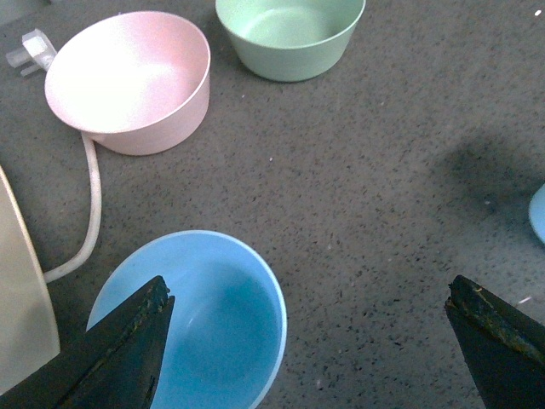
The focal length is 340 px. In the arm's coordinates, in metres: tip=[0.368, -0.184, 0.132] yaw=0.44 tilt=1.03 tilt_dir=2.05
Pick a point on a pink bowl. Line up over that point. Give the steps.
Pink bowl: at (128, 83)
Going straight down, the gripper lands at: (293, 338)
Error right in the picture ~ -0.137 m
Error up in the picture ~ 0.199 m
Picture right, in the arm's axes = (cos(yaw), sin(yaw)) = (cos(0.44), sin(0.44)) = (0.905, 0.426)
Picture up, in the arm's axes = (-sin(yaw), cos(yaw)) = (-0.426, 0.905)
Move = error right * picture right + error up * picture up = -0.137 * (0.905, 0.426) + 0.199 * (-0.426, 0.905) = (-0.209, 0.122) m
New position = tip + move = (0.368, -0.184) + (-0.209, 0.122) = (0.159, -0.062) m
Length of the move = sqrt((-0.209)**2 + 0.122**2) = 0.242 m
Already lined up (within 0.02 m)? 0.242 >= 0.02, so no
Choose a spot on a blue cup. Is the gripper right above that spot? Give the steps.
Blue cup: at (226, 340)
Going straight down, the gripper lands at: (293, 338)
Error right in the picture ~ -0.039 m
Error up in the picture ~ -0.001 m
Picture right, in the arm's axes = (cos(yaw), sin(yaw)) = (cos(0.44), sin(0.44)) = (0.905, 0.426)
Picture up, in the arm's axes = (-sin(yaw), cos(yaw)) = (-0.426, 0.905)
Move = error right * picture right + error up * picture up = -0.039 * (0.905, 0.426) + (-0.001) * (-0.426, 0.905) = (-0.035, -0.018) m
New position = tip + move = (0.368, -0.184) + (-0.035, -0.018) = (0.333, -0.202) m
Length of the move = sqrt((-0.035)**2 + (-0.018)**2) = 0.039 m
Lined up (within 0.02 m)? 0.039 >= 0.02, so no
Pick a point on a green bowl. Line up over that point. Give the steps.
Green bowl: at (286, 40)
Going straight down, the gripper lands at: (293, 338)
Error right in the picture ~ -0.003 m
Error up in the picture ~ 0.249 m
Picture right, in the arm's axes = (cos(yaw), sin(yaw)) = (cos(0.44), sin(0.44)) = (0.905, 0.426)
Picture up, in the arm's axes = (-sin(yaw), cos(yaw)) = (-0.426, 0.905)
Move = error right * picture right + error up * picture up = -0.003 * (0.905, 0.426) + 0.249 * (-0.426, 0.905) = (-0.109, 0.224) m
New position = tip + move = (0.368, -0.184) + (-0.109, 0.224) = (0.259, 0.040) m
Length of the move = sqrt((-0.109)**2 + 0.224**2) = 0.249 m
Already lined up (within 0.02 m)? 0.249 >= 0.02, so no
